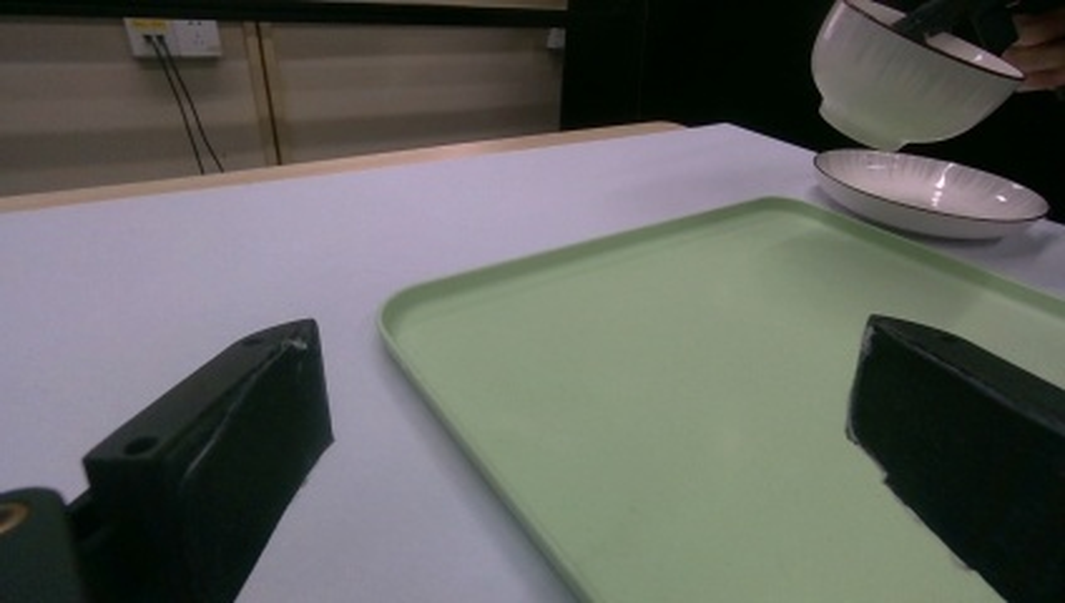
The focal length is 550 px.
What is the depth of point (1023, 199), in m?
0.460
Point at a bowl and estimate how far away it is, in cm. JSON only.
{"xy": [908, 91], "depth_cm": 31.4}
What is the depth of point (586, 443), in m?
0.226
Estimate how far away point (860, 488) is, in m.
0.217
